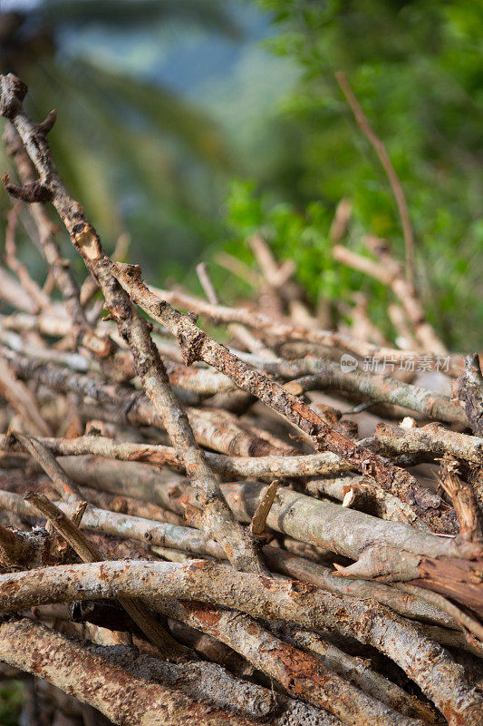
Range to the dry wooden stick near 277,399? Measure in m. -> 1.04 m.
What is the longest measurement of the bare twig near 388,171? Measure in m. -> 0.49 m.
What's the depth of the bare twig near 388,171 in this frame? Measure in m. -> 1.84 m.
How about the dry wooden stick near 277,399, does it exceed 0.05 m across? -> Nope.
